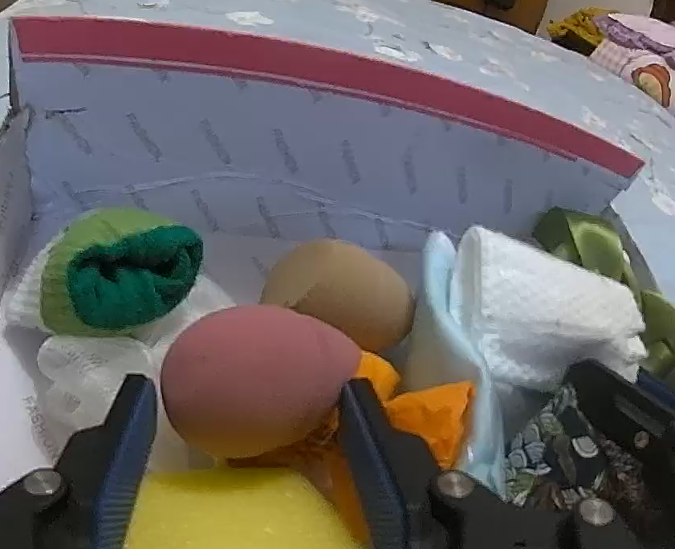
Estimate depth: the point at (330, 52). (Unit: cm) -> Approximately 15.3 cm.
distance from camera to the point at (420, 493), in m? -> Approximately 0.079 m.
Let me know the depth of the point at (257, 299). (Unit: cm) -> Approximately 18.9 cm.
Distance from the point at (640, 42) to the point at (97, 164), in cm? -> Approximately 160.1 cm.
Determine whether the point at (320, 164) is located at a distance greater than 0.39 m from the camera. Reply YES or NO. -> NO.
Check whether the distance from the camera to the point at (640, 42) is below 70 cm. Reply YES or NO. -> NO.
